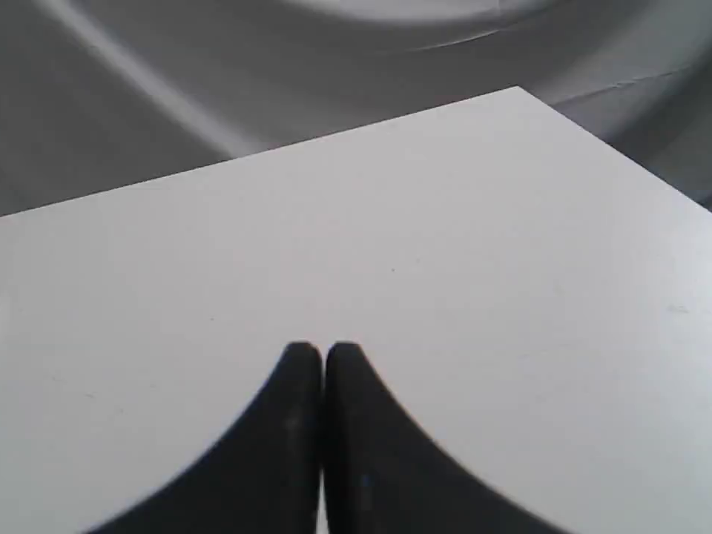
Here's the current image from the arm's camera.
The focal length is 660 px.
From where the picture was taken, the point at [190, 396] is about 0.40 meters away.
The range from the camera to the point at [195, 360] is 0.42 meters.
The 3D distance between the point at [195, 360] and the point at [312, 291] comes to 0.10 meters.
